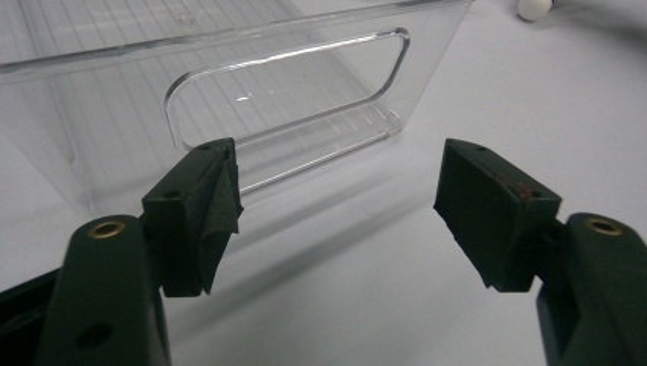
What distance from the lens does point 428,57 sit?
0.14m

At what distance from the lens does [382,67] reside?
21.9cm

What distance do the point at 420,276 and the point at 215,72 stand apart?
112 millimetres

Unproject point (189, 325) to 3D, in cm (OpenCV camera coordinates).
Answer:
(-4.6, 4.9, 11.4)

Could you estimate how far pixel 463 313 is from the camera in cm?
13.5

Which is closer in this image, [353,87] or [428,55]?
[428,55]

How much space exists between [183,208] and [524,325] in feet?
0.47

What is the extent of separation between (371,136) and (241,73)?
0.08 meters

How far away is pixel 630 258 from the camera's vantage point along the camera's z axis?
60 millimetres

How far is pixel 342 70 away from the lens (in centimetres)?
20.8

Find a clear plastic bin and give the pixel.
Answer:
(428, 69)

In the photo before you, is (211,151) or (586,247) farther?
(211,151)

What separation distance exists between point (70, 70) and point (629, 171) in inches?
11.09

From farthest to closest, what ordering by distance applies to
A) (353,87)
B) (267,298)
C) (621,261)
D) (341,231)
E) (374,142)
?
(353,87)
(374,142)
(341,231)
(267,298)
(621,261)

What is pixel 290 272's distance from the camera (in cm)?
13.1

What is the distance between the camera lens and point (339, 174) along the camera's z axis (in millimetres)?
162

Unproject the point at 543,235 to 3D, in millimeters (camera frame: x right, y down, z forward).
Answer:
(49, 12, 73)

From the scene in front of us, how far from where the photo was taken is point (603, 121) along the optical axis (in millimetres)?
234
